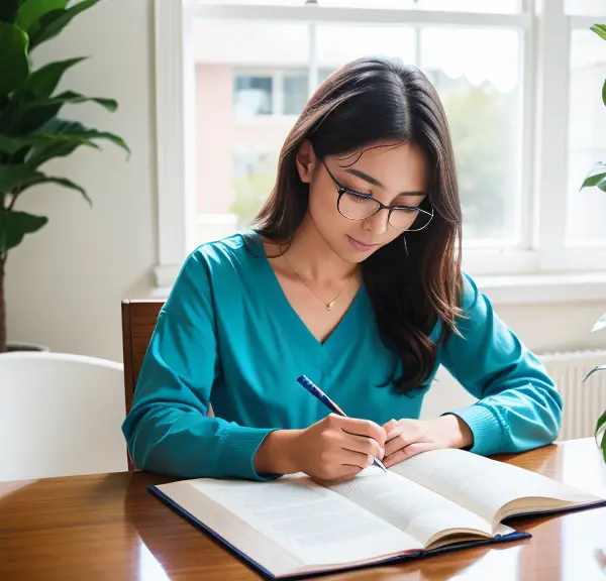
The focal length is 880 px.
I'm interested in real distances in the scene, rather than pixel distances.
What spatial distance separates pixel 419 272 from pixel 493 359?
197mm

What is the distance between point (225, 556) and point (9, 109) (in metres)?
1.57

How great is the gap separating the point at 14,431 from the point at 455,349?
82cm

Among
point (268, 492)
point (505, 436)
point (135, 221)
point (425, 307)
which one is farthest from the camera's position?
point (135, 221)

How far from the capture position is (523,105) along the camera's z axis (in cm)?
288

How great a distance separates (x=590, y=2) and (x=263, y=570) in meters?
2.55

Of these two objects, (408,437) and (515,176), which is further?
(515,176)

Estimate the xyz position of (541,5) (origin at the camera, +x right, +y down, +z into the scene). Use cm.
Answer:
(76, -91, 280)

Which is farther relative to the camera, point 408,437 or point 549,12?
point 549,12

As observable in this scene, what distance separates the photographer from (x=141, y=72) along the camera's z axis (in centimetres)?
248

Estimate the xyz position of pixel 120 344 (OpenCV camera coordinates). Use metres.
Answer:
(-0.52, 0.15, 2.53)

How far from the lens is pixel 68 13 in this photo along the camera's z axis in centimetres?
214

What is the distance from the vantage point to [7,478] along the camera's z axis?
1.64m

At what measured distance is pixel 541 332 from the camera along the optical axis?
284cm

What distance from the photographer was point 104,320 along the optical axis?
2.53 meters

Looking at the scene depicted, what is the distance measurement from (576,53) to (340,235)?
183cm

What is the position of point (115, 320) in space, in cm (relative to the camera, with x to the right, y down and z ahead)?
(-54, 9, 253)

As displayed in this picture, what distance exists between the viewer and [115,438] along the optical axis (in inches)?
67.2

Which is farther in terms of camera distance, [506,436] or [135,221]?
[135,221]

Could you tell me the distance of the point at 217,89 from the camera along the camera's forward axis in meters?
2.82

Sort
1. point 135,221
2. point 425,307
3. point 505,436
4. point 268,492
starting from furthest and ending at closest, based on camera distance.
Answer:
1. point 135,221
2. point 425,307
3. point 505,436
4. point 268,492

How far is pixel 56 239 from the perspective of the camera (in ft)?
8.14

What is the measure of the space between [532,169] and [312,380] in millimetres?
1736
